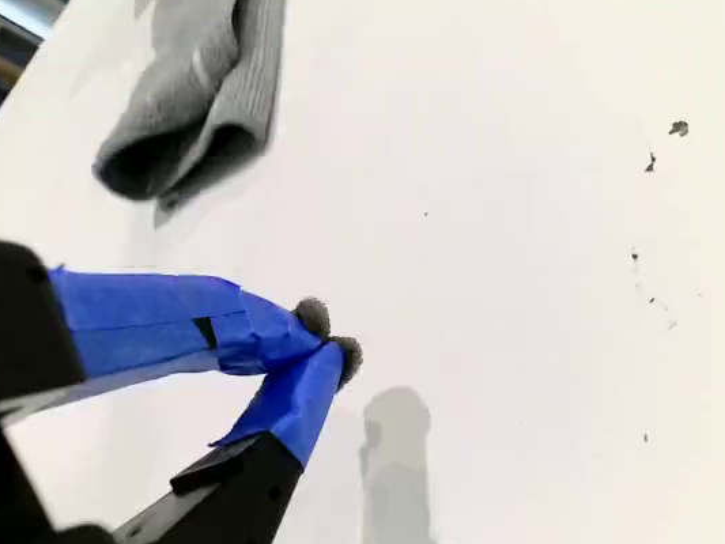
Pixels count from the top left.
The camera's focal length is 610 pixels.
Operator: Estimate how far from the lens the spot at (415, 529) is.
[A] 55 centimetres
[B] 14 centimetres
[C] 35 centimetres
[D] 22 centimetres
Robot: [B]
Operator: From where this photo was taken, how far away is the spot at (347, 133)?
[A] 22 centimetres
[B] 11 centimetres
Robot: [A]
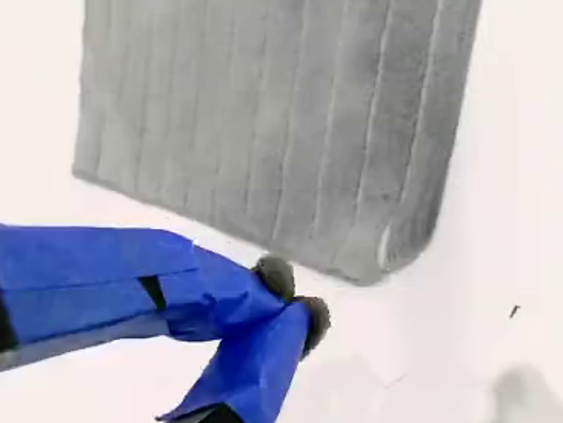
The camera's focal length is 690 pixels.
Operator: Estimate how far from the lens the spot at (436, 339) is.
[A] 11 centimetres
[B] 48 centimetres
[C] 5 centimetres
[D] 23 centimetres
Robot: [D]
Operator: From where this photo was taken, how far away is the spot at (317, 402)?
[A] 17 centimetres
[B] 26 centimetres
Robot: [B]
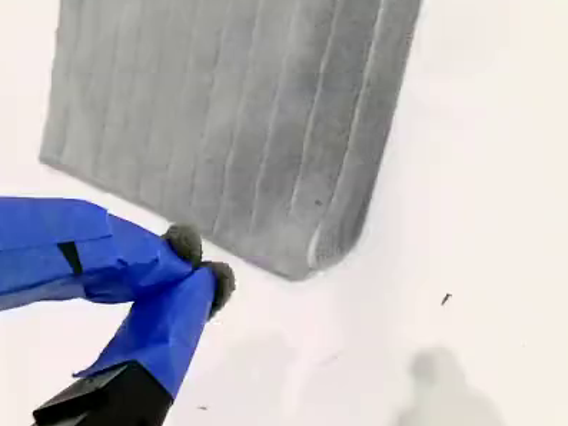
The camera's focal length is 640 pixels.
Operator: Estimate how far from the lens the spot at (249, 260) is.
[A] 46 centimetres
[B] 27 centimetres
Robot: [B]
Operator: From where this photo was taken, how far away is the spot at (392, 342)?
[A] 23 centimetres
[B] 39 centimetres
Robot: [A]
